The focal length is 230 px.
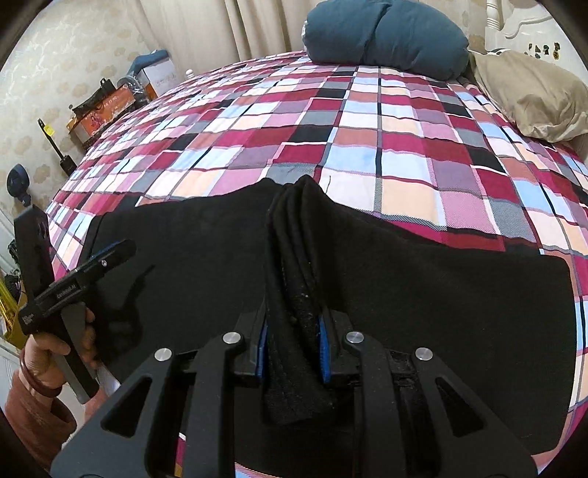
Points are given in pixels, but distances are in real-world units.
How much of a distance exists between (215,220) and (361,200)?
14.6 centimetres

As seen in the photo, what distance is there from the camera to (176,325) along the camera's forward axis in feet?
0.520

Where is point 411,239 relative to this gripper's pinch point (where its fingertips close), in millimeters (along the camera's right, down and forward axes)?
(93, -35, 34)

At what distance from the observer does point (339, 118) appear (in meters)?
0.335

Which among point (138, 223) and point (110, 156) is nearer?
point (138, 223)

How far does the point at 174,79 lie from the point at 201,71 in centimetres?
40.6

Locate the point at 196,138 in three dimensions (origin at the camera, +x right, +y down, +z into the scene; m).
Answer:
(-0.197, -0.200, 0.393)

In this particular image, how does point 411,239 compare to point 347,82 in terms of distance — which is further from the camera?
point 347,82

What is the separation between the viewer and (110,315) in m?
0.169

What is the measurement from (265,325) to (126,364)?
0.170m

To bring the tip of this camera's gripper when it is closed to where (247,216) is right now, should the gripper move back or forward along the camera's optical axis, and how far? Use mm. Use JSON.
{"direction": "forward", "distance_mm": 77}

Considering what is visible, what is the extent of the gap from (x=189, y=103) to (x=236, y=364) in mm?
792

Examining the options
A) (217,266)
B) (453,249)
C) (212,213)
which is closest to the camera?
(453,249)

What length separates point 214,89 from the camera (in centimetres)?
63.4

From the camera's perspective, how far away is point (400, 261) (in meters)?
0.141

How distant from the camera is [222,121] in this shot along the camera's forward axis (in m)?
0.418

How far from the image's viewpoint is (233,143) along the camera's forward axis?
0.346 meters

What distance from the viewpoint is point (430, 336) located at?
113mm

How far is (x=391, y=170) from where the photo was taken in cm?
24.0

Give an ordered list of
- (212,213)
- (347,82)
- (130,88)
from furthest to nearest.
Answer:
(130,88) → (347,82) → (212,213)

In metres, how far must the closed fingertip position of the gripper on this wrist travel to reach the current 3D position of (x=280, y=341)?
0.043

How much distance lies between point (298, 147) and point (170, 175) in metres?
0.215

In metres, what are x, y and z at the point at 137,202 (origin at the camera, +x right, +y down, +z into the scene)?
(-0.252, -0.057, 0.299)

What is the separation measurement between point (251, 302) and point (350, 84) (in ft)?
1.726

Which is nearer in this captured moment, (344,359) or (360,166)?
(344,359)

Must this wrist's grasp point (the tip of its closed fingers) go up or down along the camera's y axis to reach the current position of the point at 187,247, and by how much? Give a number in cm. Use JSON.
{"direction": "up", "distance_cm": 2.7}

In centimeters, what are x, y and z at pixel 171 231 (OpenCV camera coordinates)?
(-13.3, -0.7, 22.0)
